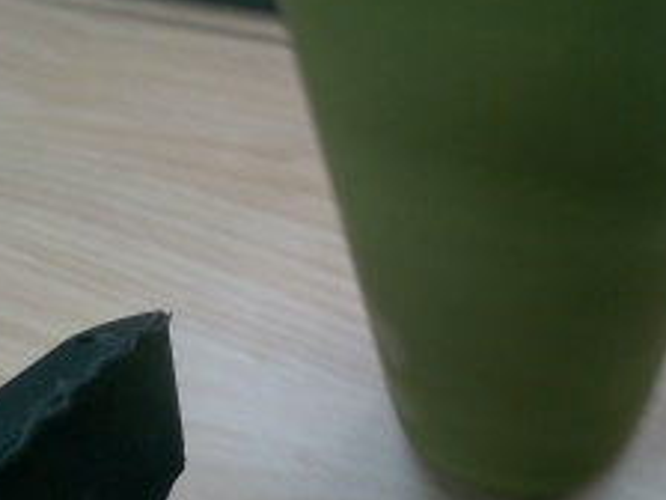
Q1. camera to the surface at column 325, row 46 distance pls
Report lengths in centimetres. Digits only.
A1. 8.7

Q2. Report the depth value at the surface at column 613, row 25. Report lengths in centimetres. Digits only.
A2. 6.6

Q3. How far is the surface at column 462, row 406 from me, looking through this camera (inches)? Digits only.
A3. 5.2

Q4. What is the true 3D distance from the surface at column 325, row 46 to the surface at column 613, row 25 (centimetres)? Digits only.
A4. 3.7

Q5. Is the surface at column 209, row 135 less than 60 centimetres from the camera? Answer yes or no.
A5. yes

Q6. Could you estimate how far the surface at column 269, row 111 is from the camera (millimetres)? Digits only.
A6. 287

